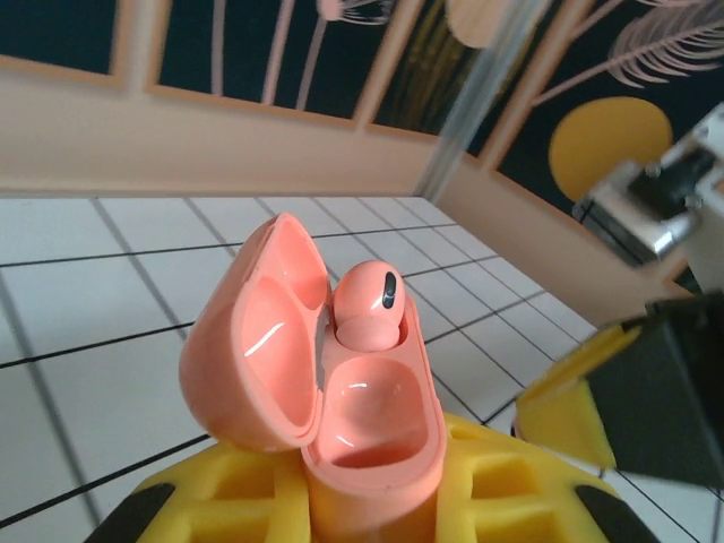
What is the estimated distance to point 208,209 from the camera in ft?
1.731

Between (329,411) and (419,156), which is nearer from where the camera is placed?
(329,411)

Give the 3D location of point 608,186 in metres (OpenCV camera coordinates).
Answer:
(0.105, -0.037, 0.188)

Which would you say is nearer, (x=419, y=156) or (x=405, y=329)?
(x=405, y=329)

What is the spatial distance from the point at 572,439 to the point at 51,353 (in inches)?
12.38

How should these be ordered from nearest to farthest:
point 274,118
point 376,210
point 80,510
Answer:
1. point 80,510
2. point 274,118
3. point 376,210

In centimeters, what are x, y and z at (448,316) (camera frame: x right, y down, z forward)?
(10.8, 5.1, 54.7)

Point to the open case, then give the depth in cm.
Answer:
[373, 419], 7.2 cm

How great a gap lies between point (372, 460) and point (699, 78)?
2.686 feet

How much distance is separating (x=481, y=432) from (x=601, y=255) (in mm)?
776

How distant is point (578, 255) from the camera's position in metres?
0.771

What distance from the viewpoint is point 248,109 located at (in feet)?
1.841

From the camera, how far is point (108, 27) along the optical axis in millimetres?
413

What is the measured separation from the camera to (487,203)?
87.5 cm

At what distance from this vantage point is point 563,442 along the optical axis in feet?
0.574

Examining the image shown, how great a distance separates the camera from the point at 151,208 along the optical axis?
48.2 centimetres

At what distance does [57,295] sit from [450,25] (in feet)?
2.210

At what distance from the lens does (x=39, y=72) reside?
0.400m
